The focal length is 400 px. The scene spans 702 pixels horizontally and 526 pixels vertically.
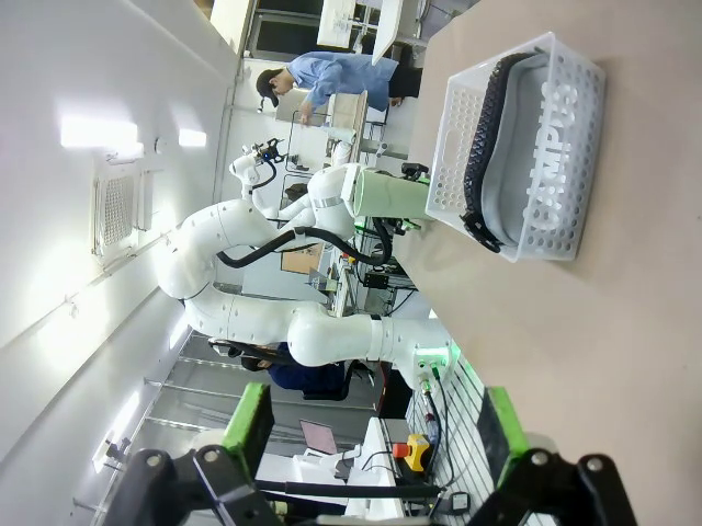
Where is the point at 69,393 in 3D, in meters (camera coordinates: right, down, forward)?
(-1.923, 0.838, 2.131)

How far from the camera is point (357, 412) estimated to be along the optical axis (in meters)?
3.791

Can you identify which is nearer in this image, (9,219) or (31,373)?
(9,219)

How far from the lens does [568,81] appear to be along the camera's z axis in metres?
0.289

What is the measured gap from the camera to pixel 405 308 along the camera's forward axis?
258.0cm

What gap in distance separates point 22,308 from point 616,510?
2.411 metres

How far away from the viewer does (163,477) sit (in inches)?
3.19

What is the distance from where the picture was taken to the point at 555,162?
1.046 ft

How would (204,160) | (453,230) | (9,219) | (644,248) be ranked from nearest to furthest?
1. (644,248)
2. (453,230)
3. (9,219)
4. (204,160)

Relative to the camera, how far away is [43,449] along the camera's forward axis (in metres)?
1.758

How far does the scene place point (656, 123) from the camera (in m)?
0.234

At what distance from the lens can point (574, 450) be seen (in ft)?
0.969

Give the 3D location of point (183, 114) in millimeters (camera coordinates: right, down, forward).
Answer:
(-1727, -1619, 3617)

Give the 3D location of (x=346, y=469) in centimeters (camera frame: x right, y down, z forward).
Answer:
(-1.6, 60.5, 110.7)

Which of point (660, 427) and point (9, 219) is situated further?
point (9, 219)

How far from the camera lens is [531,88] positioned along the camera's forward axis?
1.071 ft

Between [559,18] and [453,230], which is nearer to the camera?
[559,18]

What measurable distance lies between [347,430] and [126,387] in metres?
2.095

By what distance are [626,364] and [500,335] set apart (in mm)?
218

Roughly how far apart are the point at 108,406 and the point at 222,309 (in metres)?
2.663

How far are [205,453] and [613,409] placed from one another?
311 mm

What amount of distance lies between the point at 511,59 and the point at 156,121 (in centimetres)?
348.3

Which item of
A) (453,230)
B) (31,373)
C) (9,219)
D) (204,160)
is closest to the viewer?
(453,230)
